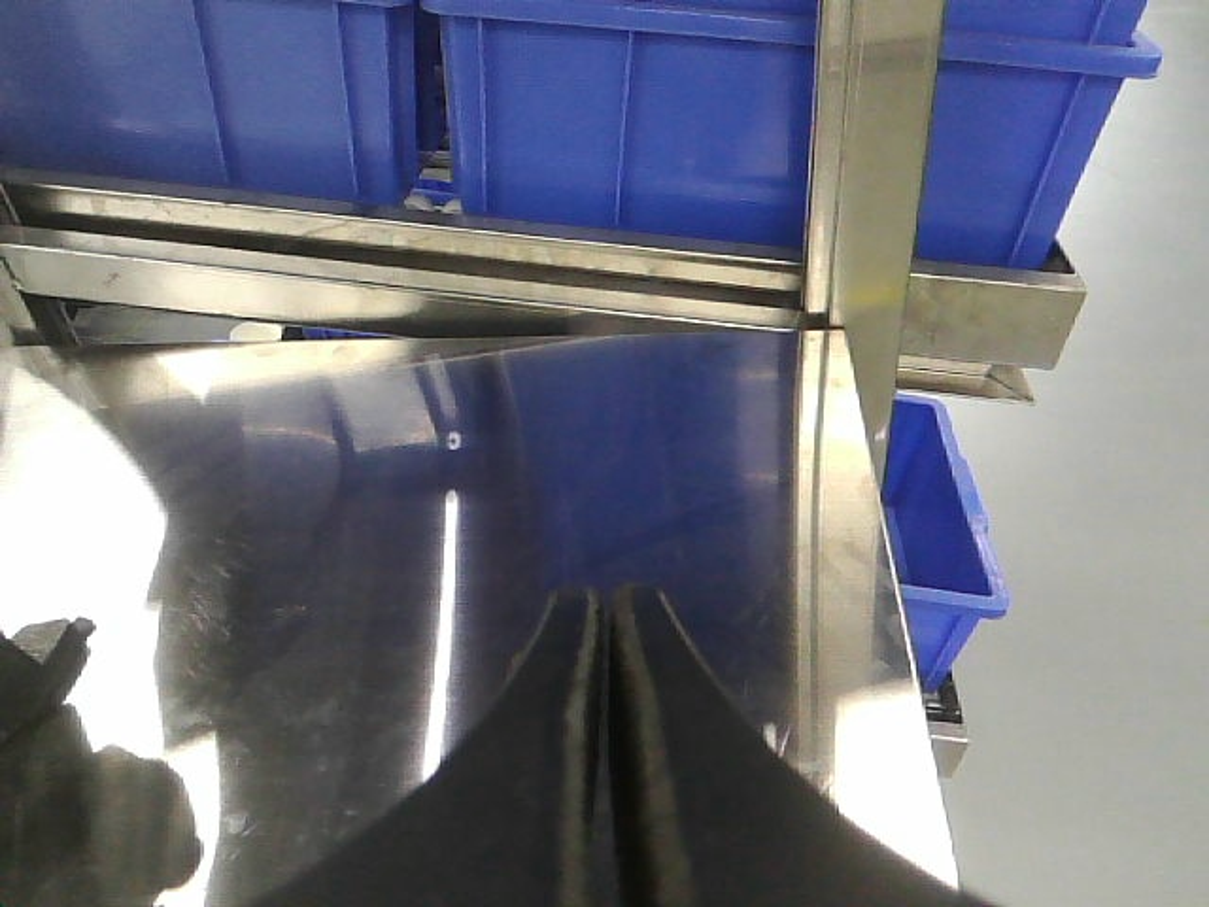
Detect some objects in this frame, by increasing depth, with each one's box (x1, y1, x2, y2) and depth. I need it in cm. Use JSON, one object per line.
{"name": "blue plastic bin", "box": [425, 0, 1162, 266], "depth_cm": 64.9}
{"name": "blue plastic bin", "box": [0, 0, 419, 204], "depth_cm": 67.2}
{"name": "blue plastic bin", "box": [884, 397, 1009, 692], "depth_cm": 108.1}

